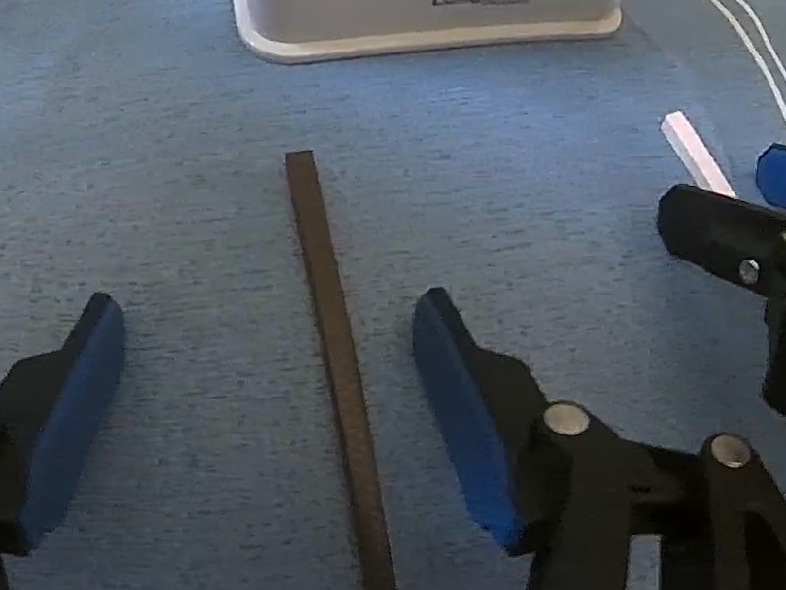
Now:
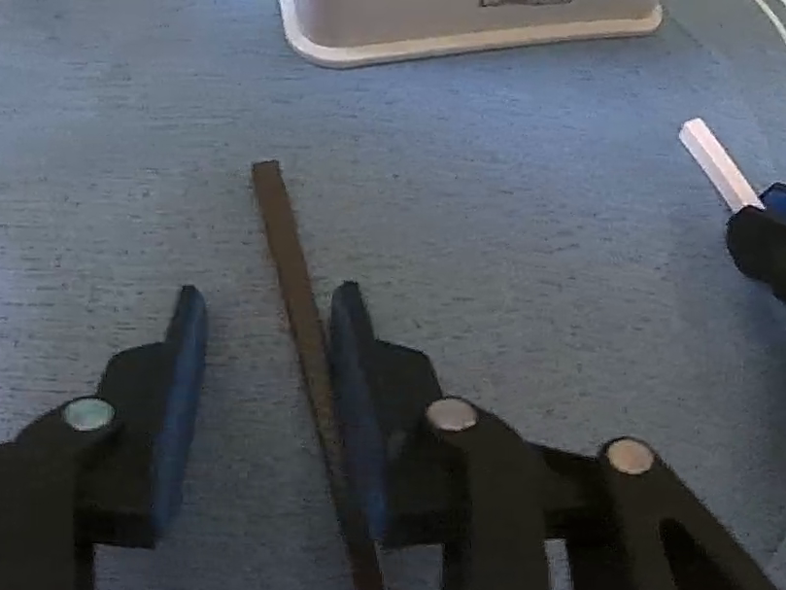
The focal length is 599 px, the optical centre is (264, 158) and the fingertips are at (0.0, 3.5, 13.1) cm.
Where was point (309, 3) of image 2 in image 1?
out of view
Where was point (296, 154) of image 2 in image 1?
[244, 148]
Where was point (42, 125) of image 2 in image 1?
out of view
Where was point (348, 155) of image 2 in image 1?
[296, 150]
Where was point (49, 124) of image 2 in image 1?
out of view
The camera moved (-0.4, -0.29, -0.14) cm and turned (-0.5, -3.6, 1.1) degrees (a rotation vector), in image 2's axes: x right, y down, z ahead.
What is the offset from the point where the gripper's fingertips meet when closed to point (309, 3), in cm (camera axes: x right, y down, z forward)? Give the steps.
Same point in image 1: out of view, so can't triangulate
Estimated depth ≈ 16.3 cm
Right of the camera = (x - centre x) × depth / focal length = (309 - 264) × 16.3 / 599 = 1.2 cm
Down from the camera = (y - centre y) × depth / focal length = (3 - 158) × 16.3 / 599 = -4.2 cm
From the fingertips = (right, down, depth) - fingertips = (1.2, -4.2, 16.3) - (0.0, 3.5, 13.1) = (1.2, -7.7, 3.2) cm
Is that point where the fingertips would close? no
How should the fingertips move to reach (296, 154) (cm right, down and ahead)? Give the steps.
Same point in image 1: (244, 148)
Lens distortion: small
Corrected for the turn = (244, 148) rotated by (0.5, 3.6, -1.1) degrees = (281, 143)
Parallax in x = 281 - 296 = -15 px
Pixels from centre = 281 - 264 = 17 px
Depth = (focal length × move right - pixels from centre × move ahead) / parallax = (599 × (-0.4) - 17 × (-0.14)) / (-15) = (-239.6 - (-2.38)) / (-15) = -237.22 / (-15) = 15.8 cm
Right of the camera = (x - centre x) × depth / focal length = (296 - 264) × 15.8 / 599 = 0.8 cm
Down from the camera = (y - centre y) × depth / focal length = (154 - 158) × 15.8 / 599 = -0.1 cm
From the fingertips = (right, down, depth) - fingertips = (0.8, -0.1, 15.8) - (0.0, 3.5, 13.1) = (0.8, -3.6, 2.7) cm
Is that point where the fingertips would close? no
